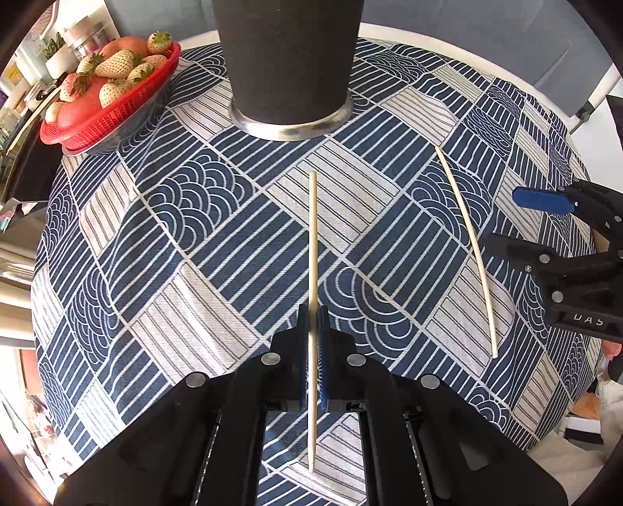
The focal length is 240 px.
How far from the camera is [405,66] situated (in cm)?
23.0

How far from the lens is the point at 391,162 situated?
17.9cm

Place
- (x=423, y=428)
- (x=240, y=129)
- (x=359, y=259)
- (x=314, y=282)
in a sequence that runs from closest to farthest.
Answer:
(x=423, y=428)
(x=314, y=282)
(x=359, y=259)
(x=240, y=129)

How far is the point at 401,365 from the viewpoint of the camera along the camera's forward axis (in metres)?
0.138

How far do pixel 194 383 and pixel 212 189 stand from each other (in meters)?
0.143

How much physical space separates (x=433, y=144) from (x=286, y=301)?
0.192 metres

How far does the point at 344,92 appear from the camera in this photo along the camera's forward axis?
0.548 feet

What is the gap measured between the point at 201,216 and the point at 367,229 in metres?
0.120

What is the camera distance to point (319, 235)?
16.0cm

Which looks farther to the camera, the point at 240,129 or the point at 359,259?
the point at 240,129

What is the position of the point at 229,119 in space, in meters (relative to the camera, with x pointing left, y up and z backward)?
(0.074, 0.123, -0.188)

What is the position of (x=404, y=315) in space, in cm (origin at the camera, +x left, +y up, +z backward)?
(-6.3, -4.2, -14.7)

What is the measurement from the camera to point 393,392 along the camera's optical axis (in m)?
0.061

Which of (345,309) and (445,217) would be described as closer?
(345,309)

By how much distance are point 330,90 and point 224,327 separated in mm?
186

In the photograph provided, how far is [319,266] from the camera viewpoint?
6.08 inches

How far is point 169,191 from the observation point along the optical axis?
0.166 meters

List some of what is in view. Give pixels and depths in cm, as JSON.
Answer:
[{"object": "wooden chopstick", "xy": [312, 241], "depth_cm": 13.8}, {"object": "blue-and-white patterned cloth", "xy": [218, 249], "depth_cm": 15.5}, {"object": "tall dark holder cup", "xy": [288, 62], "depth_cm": 11.7}]
